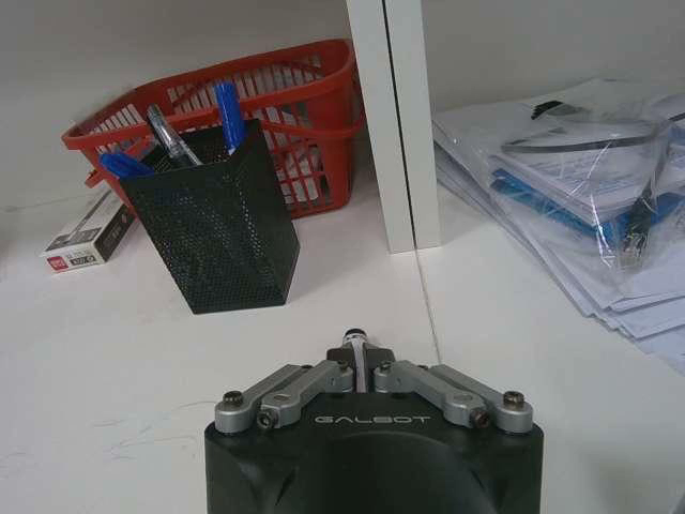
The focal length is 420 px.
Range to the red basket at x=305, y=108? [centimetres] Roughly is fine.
31 centimetres.
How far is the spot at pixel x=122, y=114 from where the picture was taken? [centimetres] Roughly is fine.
42 centimetres.
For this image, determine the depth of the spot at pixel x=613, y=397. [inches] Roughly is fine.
8 inches.
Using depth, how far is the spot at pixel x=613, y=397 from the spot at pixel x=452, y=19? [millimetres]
386 millimetres.
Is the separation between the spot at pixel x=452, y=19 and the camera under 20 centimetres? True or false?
False.
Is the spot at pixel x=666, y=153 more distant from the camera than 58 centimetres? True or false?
False.
